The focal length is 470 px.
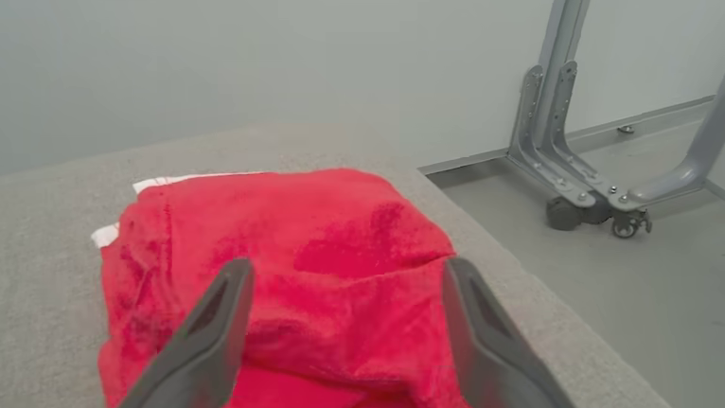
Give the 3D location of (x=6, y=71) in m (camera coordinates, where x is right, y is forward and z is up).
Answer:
(-0.414, 0.523, 0.155)

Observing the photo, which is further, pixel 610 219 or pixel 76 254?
pixel 610 219

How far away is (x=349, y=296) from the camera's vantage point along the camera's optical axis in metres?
0.16

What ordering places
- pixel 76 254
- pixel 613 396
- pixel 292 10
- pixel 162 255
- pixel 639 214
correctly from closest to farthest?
pixel 162 255
pixel 613 396
pixel 76 254
pixel 292 10
pixel 639 214

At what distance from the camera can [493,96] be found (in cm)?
83.9

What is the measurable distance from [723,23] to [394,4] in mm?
689

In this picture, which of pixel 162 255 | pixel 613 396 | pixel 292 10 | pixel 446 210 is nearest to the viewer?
pixel 162 255

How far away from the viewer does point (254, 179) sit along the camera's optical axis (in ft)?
0.78

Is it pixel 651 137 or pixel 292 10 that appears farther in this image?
pixel 651 137

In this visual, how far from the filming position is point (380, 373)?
0.15m

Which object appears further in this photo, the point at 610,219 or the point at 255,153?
the point at 610,219

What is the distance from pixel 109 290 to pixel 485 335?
149 millimetres

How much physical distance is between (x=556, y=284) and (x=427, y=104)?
0.35 m

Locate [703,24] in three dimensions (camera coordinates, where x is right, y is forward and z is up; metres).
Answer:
(0.632, 0.900, 0.333)

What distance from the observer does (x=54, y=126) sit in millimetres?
576

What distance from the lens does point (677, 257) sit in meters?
0.76

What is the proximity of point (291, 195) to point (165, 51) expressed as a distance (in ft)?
1.53

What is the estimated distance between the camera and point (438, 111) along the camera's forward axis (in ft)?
2.66

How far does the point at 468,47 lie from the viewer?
2.502 feet

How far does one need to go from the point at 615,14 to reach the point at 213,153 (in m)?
0.76

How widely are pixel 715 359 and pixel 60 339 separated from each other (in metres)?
0.73

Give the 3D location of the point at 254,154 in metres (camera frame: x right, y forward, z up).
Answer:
(-0.080, 0.340, 0.036)

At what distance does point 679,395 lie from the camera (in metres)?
0.56
